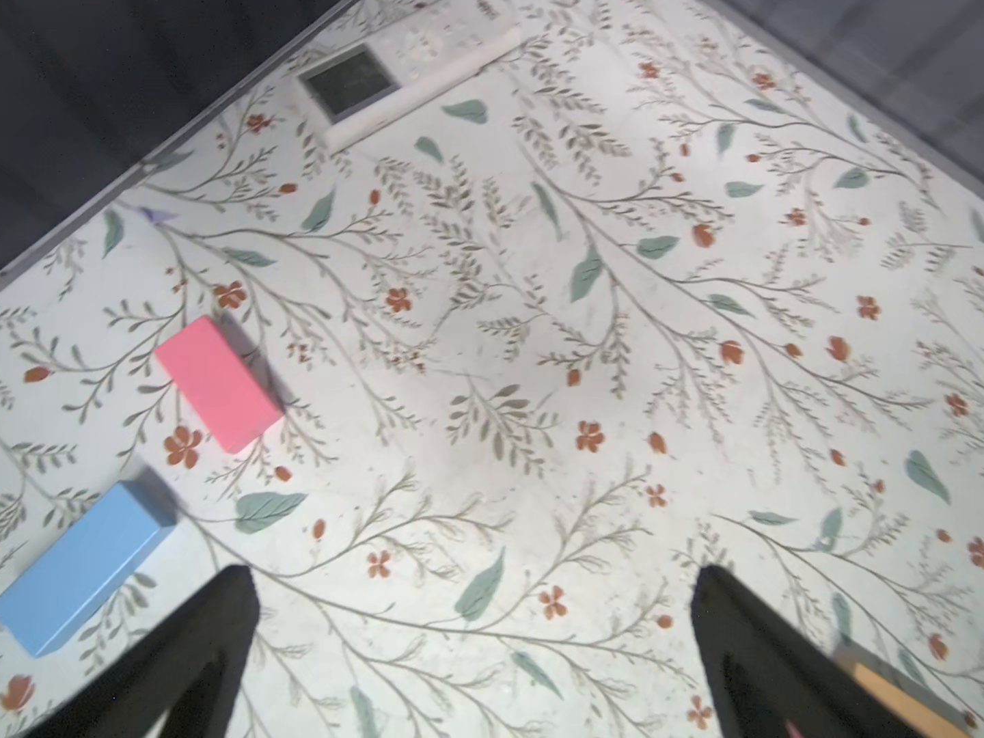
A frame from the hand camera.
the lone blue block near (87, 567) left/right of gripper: left
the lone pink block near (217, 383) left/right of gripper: left
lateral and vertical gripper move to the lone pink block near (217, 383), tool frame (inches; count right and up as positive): (-4.8, -1.4)
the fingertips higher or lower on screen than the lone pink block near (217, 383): lower
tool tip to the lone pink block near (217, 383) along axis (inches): 4.9
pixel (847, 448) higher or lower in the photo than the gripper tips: higher
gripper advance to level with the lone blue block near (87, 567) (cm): 6.7
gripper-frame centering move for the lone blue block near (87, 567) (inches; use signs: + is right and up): (-6.4, -3.3)
